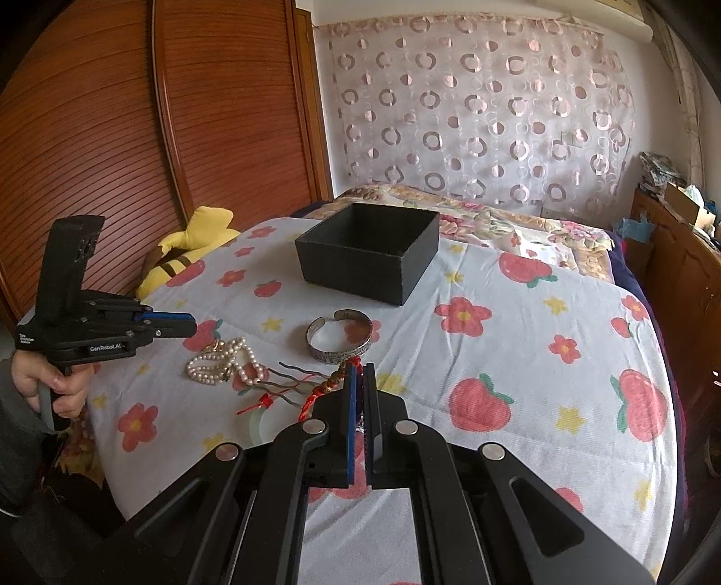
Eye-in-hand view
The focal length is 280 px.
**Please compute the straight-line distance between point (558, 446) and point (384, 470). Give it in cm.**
16.0 centimetres

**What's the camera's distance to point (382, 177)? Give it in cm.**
Around 210.0 centimetres.

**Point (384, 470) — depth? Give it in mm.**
The camera is 68 millimetres from point (384, 470).

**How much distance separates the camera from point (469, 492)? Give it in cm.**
It's roughly 6.1 centimetres from the lens.

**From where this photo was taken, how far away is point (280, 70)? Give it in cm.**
Somewhere near 88.1 centimetres.

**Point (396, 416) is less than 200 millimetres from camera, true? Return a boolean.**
True

